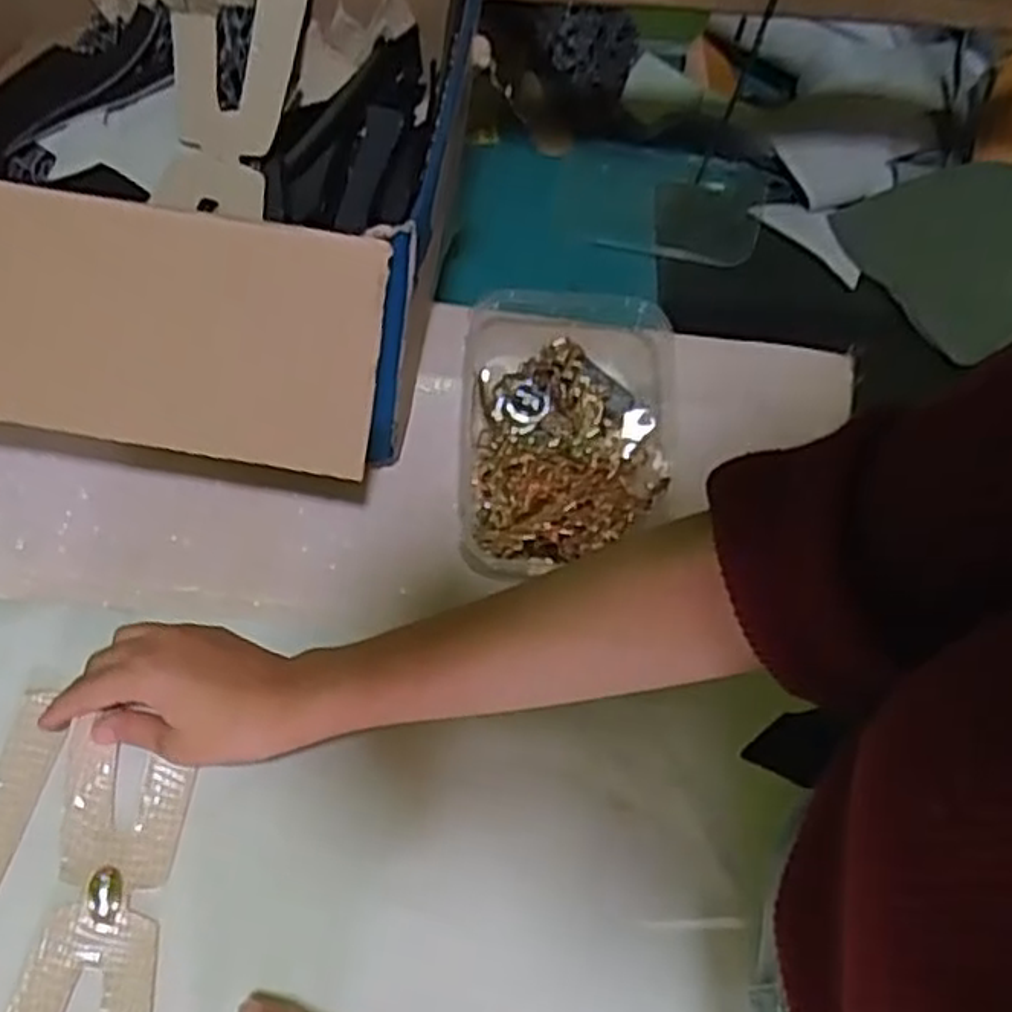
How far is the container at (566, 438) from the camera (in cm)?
56.5
